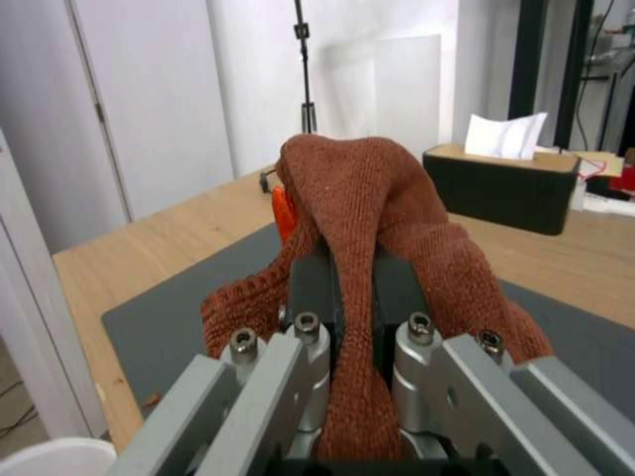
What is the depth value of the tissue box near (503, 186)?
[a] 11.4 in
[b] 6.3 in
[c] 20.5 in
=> c
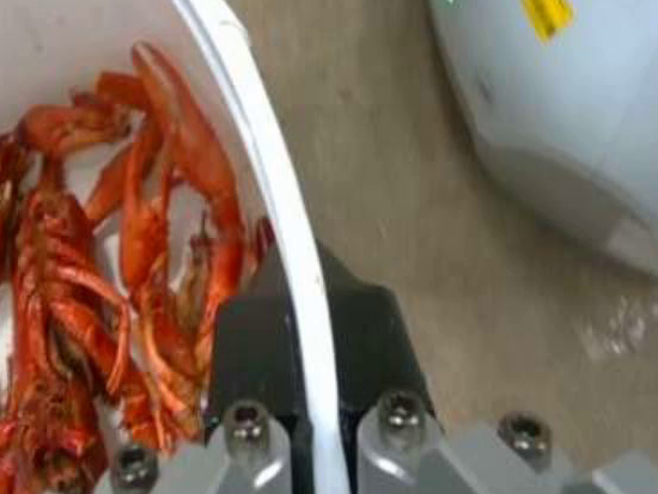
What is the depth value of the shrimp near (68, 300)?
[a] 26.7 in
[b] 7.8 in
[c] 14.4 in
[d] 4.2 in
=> b
